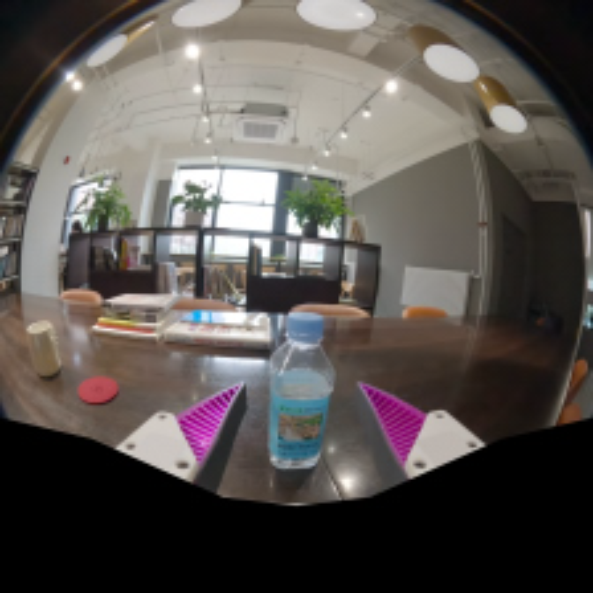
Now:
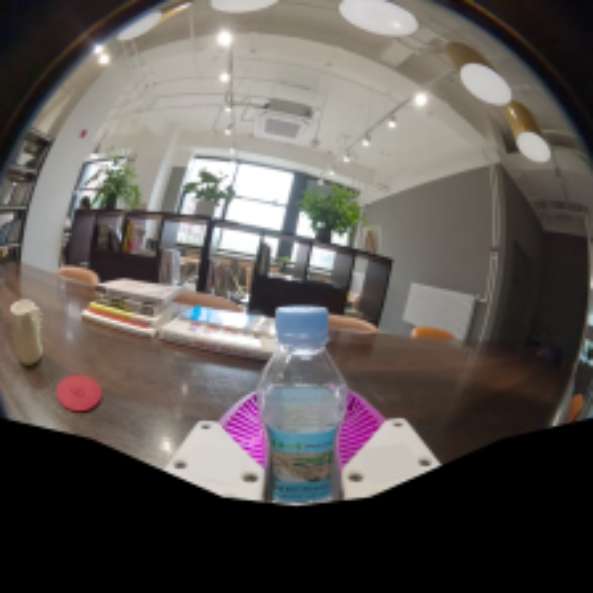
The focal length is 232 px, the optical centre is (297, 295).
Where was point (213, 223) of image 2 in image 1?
[203, 232]
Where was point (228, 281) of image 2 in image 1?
[224, 286]
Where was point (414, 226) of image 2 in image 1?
[401, 210]
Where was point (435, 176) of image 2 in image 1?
[417, 159]
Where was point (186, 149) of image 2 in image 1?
[169, 161]
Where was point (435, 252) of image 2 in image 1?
[425, 234]
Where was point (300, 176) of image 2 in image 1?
[284, 174]
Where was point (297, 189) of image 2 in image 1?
[283, 187]
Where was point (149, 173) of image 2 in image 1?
[135, 190]
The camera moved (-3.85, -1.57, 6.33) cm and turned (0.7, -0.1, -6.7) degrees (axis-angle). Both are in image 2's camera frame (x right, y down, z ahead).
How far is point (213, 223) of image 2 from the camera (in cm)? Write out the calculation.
Match in image 1: (203, 232)
Lens distortion: too large to triangulate
Depth by eye ≈ 149.9 cm
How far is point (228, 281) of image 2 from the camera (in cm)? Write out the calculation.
Match in image 1: (224, 286)
Lens distortion: small
Without the rotation = (224, 286) rotated by (-0.7, 0.1, 6.7) degrees = (226, 280)
Disparity in x = 226 - 228 = -2 px, too small to triangulate
Depth by eye ≈ 170.5 cm
